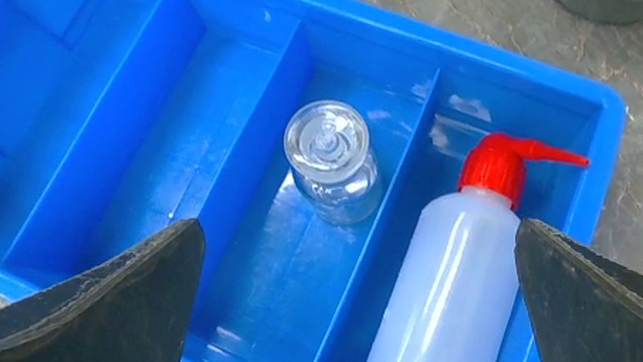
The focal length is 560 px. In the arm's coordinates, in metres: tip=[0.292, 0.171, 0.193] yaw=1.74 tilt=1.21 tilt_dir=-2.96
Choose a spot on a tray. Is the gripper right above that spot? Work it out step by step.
Tray: pixel (85, 47)
Spot straight below the gripper: (372, 302)
Offset right in the picture ≈ -0.192 m
Offset up in the picture ≈ 0.170 m
Picture right, in the arm's axes = (cos(yaw), sin(yaw)) = (cos(1.74), sin(1.74)) = (-0.168, 0.986)
Picture up, in the arm's axes = (-sin(yaw), cos(yaw)) = (-0.986, -0.168)
Move = offset right * picture right + offset up * picture up = -0.192 * (-0.168, 0.986) + 0.170 * (-0.986, -0.168) = (-0.135, -0.218) m
New position = tip + move = (0.292, 0.171) + (-0.135, -0.218) = (0.157, -0.047) m
Length of the move = sqrt((-0.135)^2 + (-0.218)^2) = 0.256 m
Lined up (within 0.02 m)? 0.256 >= 0.02, so no
